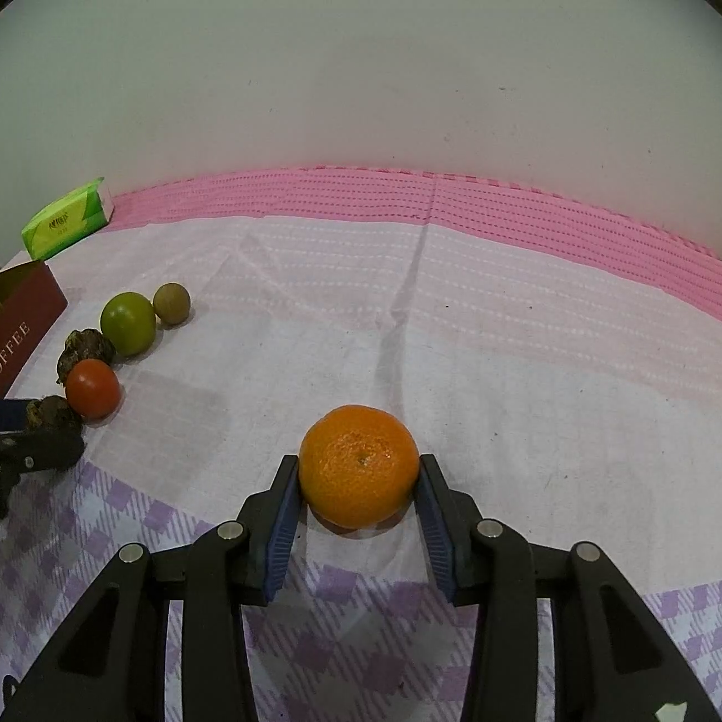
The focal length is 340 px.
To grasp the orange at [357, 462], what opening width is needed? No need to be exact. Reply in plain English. The breadth of the orange at [357, 462] is about 38 mm.
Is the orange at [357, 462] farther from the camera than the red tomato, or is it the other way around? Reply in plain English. Of the two, the orange at [357, 462] and the red tomato, the farther is the red tomato.
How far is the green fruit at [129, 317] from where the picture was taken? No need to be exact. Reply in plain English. Judging by eye, the green fruit at [129, 317] is 155 mm from the camera.
